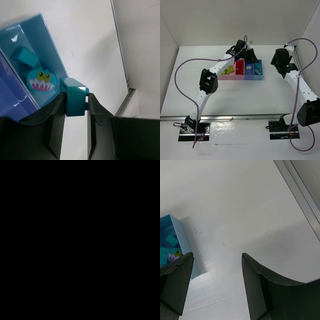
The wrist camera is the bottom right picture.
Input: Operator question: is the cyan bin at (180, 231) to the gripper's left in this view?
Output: Yes
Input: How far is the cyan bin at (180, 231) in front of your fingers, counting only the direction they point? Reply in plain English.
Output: Along the tool axis, the cyan bin at (180, 231) sits beyond the tool tip by 153 mm.
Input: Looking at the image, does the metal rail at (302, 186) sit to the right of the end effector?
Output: Yes
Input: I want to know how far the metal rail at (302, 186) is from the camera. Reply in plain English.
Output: The estimated depth of the metal rail at (302, 186) from the camera is 366 mm.
